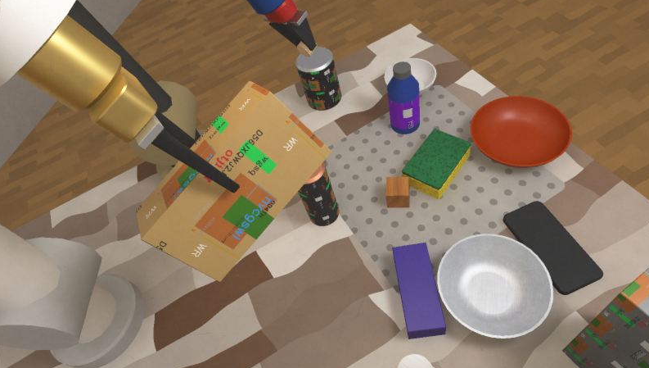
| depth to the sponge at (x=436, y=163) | 0.70 meters. |
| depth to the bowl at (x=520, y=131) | 0.74 meters. |
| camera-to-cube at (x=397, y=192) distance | 0.68 meters. |
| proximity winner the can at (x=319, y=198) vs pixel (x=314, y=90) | The can at (x=319, y=198). |
